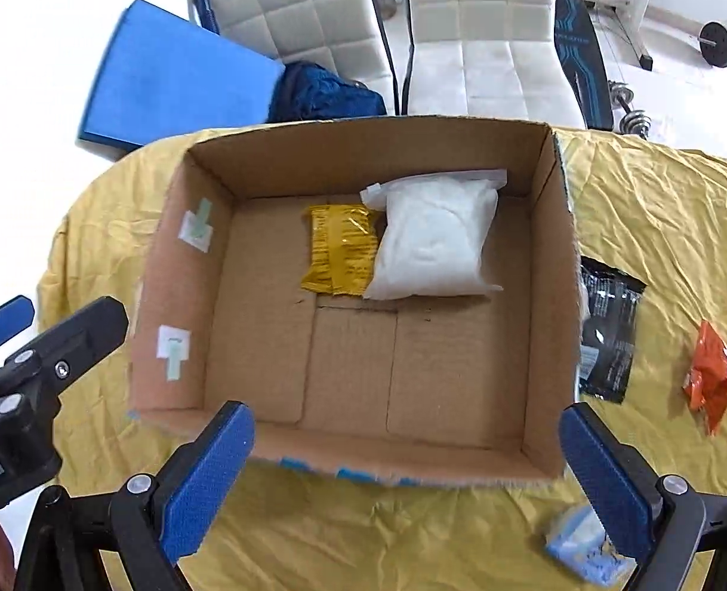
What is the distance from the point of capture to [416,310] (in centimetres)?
31.7

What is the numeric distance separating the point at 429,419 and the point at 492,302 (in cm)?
11.3

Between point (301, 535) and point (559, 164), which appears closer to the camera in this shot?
point (559, 164)

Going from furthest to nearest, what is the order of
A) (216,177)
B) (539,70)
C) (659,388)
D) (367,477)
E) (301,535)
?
1. (539,70)
2. (216,177)
3. (301,535)
4. (659,388)
5. (367,477)

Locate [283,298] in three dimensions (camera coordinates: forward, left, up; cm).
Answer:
(34.9, 7.7, -0.3)

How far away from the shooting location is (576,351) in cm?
18.3

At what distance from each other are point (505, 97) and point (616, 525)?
2.801ft

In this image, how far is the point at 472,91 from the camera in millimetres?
722

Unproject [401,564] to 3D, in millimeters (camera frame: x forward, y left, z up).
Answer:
(268, -27, -244)

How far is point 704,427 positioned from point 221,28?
1089mm

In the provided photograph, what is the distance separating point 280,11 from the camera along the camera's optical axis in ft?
2.073

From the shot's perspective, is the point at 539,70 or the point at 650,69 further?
the point at 650,69

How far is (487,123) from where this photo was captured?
235mm

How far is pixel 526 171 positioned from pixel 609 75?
1.453 m

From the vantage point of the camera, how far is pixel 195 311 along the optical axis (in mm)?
340

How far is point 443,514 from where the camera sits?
0.893 ft

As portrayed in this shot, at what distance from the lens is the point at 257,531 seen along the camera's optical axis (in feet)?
0.993
